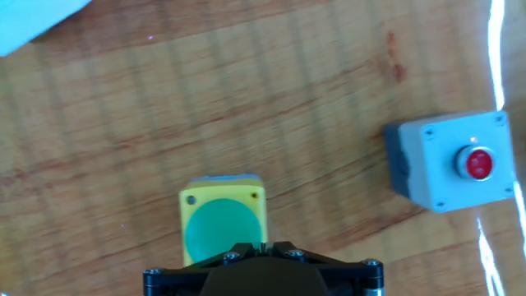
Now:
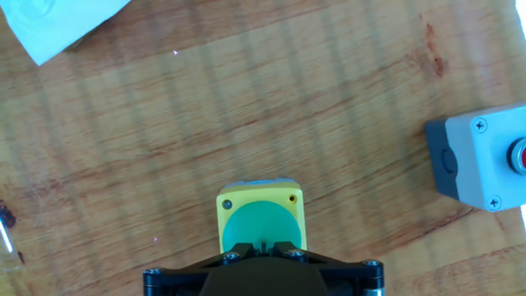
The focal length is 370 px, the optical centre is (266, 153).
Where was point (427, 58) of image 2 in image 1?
[388, 64]
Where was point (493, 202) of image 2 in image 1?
[440, 204]
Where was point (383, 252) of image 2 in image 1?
[341, 245]
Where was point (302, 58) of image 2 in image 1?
[269, 58]
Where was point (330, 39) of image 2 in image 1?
[297, 41]
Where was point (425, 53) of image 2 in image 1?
[385, 60]
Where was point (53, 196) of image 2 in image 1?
[18, 185]
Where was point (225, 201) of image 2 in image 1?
[189, 197]
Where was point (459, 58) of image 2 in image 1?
[418, 65]
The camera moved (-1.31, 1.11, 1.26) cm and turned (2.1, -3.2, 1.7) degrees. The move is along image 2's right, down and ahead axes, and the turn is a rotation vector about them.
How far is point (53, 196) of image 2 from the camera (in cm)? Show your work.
In image 1: (18, 185)
Lens distortion: small
Without the rotation = (18, 185) rotated by (-2.1, 3.2, -1.7) degrees = (47, 204)
Disparity in y = 204 - 196 = 8 px, too small to triangulate
Estimated depth ~ 36.2 cm
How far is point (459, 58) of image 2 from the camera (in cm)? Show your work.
In image 1: (418, 65)
Lens distortion: small
Without the rotation = (418, 65) rotated by (-2.1, 3.2, -1.7) degrees = (439, 72)
Disparity in x = 439 - 459 = -20 px
Pixels from centre = 439 - 266 = 173 px
Depth = (focal length * move right - pixels from centre * move ahead) / disparity = (370 * (-1.31) - 173 * 1.26) / (-20) = (-484.7 - 217.98) / (-20) = -702.68 / (-20) = 35.1 cm
